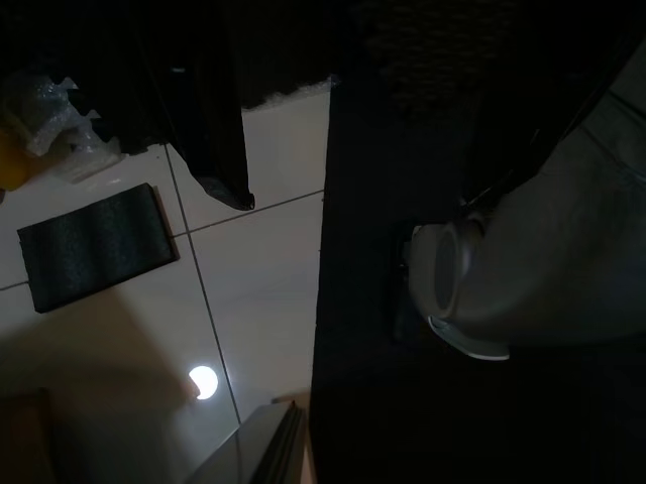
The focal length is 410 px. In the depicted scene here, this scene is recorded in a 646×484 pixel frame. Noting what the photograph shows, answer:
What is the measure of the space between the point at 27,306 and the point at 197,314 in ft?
0.876

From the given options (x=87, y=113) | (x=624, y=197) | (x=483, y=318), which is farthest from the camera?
(x=87, y=113)

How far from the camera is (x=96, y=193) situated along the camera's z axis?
0.669 meters

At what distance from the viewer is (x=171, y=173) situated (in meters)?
0.677

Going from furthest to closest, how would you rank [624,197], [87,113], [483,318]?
[87,113] > [483,318] > [624,197]

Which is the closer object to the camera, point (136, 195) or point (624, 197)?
point (624, 197)

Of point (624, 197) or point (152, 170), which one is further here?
point (152, 170)

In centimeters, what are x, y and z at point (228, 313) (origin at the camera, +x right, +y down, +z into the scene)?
(-15.5, 12.3, 66.6)

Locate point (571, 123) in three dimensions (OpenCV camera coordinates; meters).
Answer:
(0.044, -0.020, 0.073)

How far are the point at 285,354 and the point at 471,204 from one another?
1.964 ft

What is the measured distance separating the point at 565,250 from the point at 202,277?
573 mm

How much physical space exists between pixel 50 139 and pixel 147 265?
0.810 ft

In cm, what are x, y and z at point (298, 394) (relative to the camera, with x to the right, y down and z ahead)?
(-4.2, 25.9, 67.3)

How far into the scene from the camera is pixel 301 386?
2.194 feet

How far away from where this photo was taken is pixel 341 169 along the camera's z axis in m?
0.702

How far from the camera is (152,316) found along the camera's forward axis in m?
0.653

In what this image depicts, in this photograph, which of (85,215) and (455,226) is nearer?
(455,226)

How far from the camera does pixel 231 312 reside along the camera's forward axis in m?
0.667

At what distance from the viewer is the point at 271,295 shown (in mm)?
671

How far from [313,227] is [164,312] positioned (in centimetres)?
27.5

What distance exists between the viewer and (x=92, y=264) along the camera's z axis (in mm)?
656

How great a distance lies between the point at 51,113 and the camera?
2.015ft

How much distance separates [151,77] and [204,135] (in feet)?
0.044
